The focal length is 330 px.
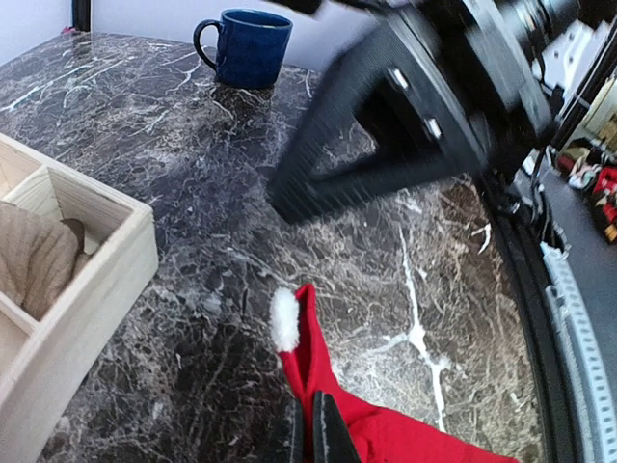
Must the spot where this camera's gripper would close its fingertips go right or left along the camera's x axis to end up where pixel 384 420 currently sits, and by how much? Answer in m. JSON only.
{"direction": "right", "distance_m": 0.040}

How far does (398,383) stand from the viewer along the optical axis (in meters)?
0.18

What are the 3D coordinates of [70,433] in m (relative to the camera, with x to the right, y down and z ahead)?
(-0.111, 0.097, 0.113)

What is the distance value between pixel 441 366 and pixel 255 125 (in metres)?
0.28

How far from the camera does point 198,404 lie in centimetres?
14.5

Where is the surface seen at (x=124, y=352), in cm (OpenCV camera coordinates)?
(-9.3, 6.3, 15.1)

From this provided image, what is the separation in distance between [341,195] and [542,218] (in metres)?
0.39

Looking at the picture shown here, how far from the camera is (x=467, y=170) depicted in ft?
0.36

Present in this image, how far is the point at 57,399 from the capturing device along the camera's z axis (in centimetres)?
11.1

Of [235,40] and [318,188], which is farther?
[235,40]

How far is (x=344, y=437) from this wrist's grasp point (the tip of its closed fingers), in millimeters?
28

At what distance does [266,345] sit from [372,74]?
5.71 inches

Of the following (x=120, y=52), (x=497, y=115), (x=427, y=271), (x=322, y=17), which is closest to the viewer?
(x=497, y=115)

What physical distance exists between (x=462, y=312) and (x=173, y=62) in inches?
17.84

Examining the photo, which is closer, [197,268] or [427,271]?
[197,268]

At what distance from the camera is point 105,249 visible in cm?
12.9

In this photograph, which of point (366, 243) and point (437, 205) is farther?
point (437, 205)

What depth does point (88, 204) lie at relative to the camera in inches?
6.26

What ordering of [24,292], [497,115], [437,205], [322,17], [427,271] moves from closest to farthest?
[497,115]
[24,292]
[427,271]
[437,205]
[322,17]

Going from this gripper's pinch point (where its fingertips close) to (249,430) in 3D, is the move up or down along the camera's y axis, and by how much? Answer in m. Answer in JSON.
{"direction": "down", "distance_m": 0.046}

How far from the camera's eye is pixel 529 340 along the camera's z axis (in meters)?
0.23

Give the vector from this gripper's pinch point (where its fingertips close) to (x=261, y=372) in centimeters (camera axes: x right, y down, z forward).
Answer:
(-2.3, 2.3, 7.5)

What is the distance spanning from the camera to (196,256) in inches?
8.06

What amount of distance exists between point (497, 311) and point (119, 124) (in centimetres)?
38.1

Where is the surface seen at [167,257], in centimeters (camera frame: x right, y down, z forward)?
(-8.4, 1.5, 19.8)

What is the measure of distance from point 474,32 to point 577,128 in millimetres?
671

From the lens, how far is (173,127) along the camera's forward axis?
290 mm
